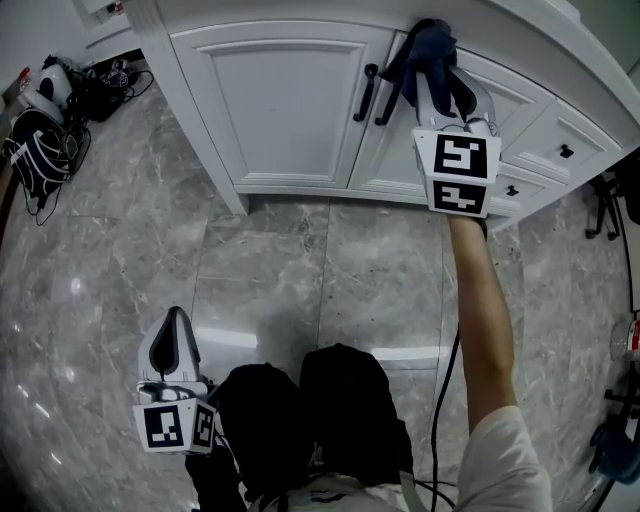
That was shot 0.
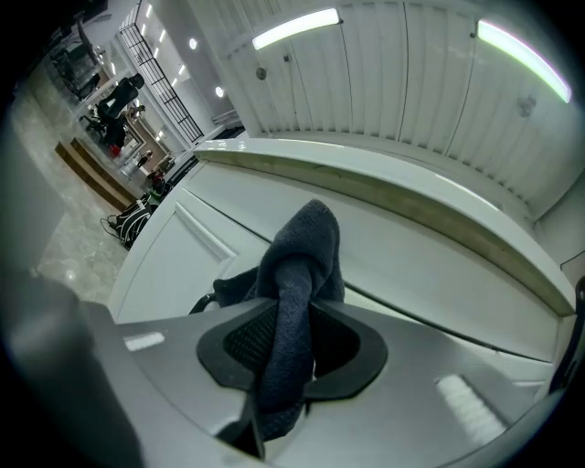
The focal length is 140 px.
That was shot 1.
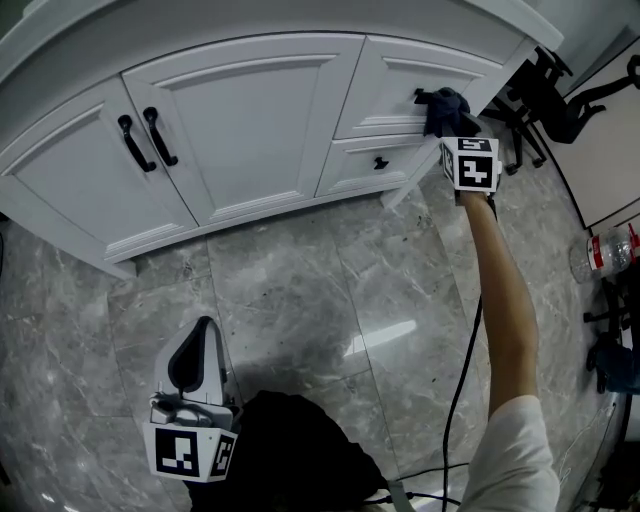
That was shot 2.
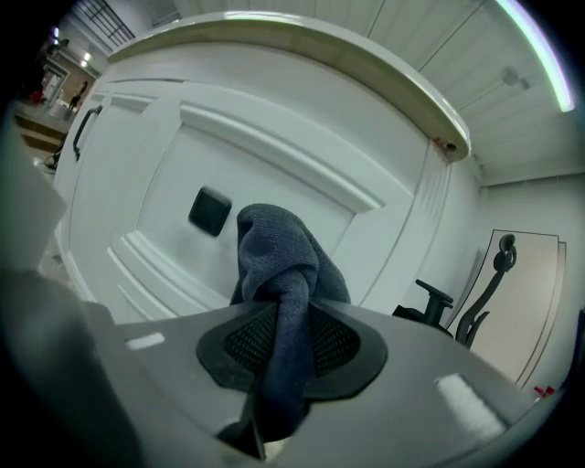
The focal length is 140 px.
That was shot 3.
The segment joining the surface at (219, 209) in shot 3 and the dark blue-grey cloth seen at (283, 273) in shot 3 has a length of 6.4 cm.
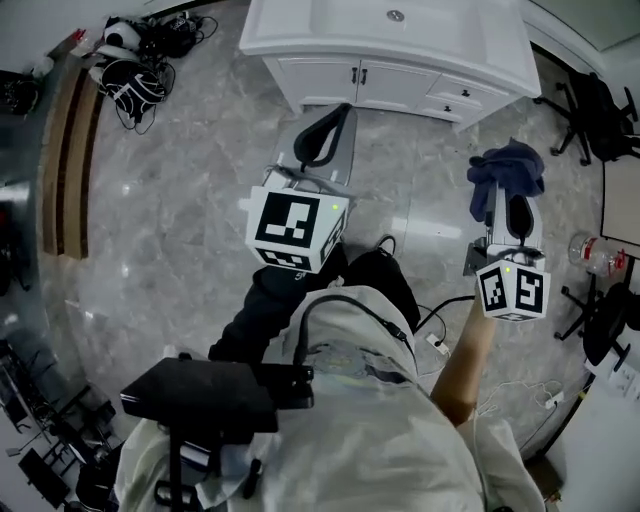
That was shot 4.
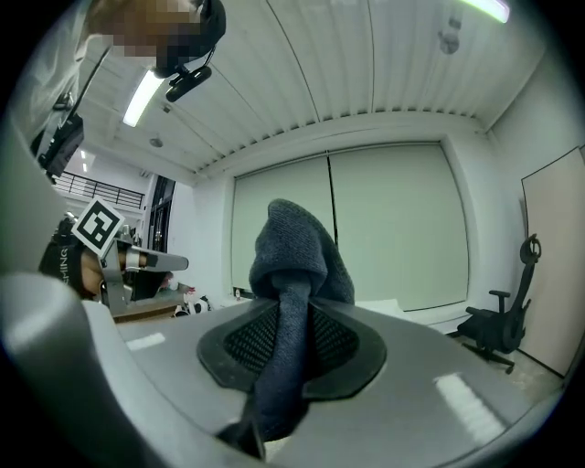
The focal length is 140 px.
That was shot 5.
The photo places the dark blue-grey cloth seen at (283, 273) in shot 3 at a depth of 9.4 cm.
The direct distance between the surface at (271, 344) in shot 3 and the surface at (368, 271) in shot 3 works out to 10.0 cm.
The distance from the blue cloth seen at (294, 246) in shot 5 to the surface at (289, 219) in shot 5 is 1.9 cm.
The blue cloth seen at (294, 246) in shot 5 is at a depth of 9.5 cm.
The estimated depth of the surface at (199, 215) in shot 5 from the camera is 231.9 cm.
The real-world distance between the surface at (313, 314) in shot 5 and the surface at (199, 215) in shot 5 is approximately 293.5 cm.
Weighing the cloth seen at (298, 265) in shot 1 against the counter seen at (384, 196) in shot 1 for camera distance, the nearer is the cloth.
